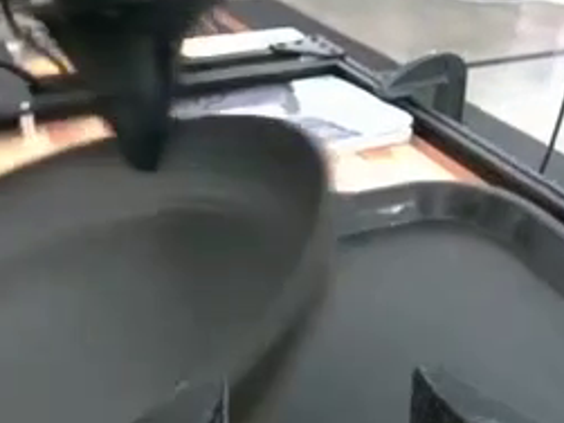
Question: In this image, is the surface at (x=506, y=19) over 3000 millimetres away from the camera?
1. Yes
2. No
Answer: 1. Yes

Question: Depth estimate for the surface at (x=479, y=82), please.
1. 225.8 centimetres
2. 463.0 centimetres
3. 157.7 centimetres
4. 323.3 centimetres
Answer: 4. 323.3 centimetres

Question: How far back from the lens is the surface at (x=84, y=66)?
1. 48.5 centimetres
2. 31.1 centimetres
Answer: 2. 31.1 centimetres

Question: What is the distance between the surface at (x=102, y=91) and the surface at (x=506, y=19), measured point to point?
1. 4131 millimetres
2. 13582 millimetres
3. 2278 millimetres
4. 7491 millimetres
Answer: 1. 4131 millimetres

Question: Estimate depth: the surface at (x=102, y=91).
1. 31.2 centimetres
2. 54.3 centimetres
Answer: 1. 31.2 centimetres

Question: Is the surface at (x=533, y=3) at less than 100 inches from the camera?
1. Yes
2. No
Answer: 2. No

